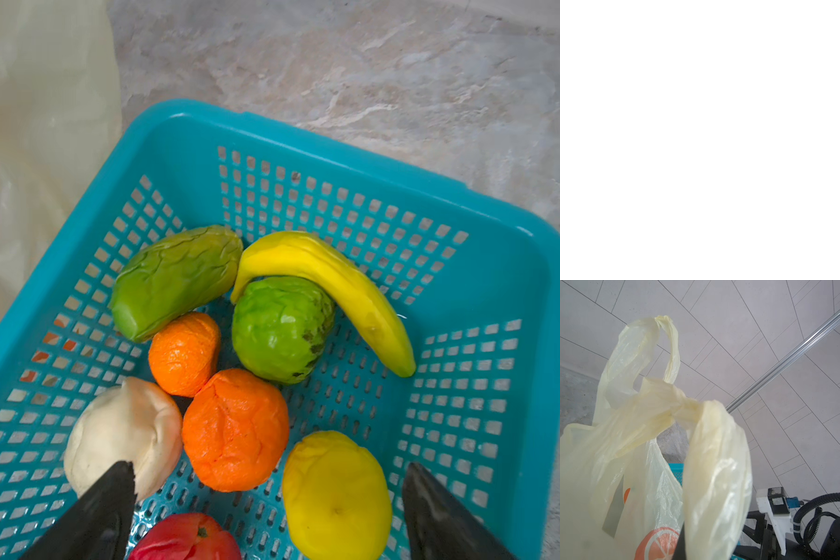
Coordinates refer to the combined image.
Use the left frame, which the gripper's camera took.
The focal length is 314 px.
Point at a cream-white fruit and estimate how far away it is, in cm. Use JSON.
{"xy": [124, 432], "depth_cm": 18.0}
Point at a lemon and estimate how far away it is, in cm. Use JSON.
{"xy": [337, 495], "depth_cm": 16.8}
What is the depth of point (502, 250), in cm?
17.6
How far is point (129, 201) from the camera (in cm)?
19.6
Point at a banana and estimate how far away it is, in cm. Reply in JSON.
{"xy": [333, 286], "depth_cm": 21.2}
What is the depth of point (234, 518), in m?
0.219
